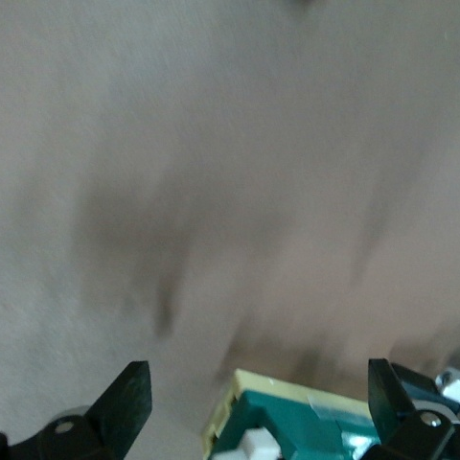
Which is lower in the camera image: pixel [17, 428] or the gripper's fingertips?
pixel [17, 428]
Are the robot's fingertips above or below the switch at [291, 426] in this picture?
above
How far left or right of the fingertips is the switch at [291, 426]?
right: 0.014 meters
